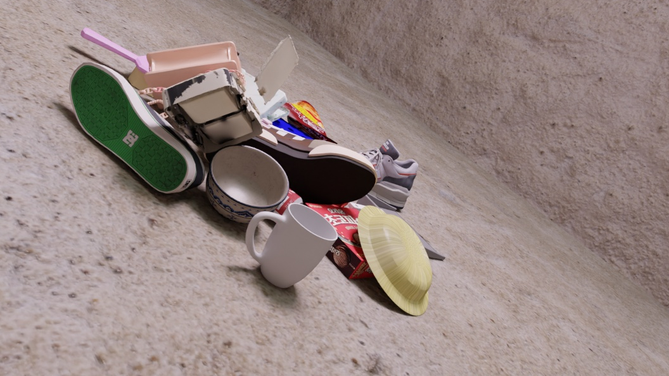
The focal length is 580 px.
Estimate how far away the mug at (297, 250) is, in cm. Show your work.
Opposite edges: (263, 275), (322, 216)
Physical size across the view ≈ 10.2 cm
Apparent size = sqrt((322 - 263)^2 + (275 - 216)^2) = 83 px
Depth = focal length * physical size / apparent size = 580 * 10.2 / 83 = 71.3 cm
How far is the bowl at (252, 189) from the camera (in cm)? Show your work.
Opposite edges: (206, 184), (288, 184)
Physical size across the view ≈ 11.5 cm
Apparent size = 288 - 206 = 82 px
Depth = focal length * physical size / apparent size = 580 * 11.5 / 82 = 81.3 cm
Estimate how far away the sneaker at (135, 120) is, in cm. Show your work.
Opposite edges: (76, 67), (196, 186)
Physical size across the view ≈ 22.9 cm
Apparent size = sqrt((196 - 76)^2 + (186 - 67)^2) = 169 px
Depth = focal length * physical size / apparent size = 580 * 22.9 / 169 = 78.6 cm
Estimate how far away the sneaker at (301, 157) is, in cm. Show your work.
Opposite edges: (242, 143), (374, 185)
Physical size across the view ≈ 23.2 cm
Apparent size = sqrt((374 - 242)^2 + (185 - 143)^2) = 139 px
Depth = focal length * physical size / apparent size = 580 * 23.2 / 139 = 96.8 cm
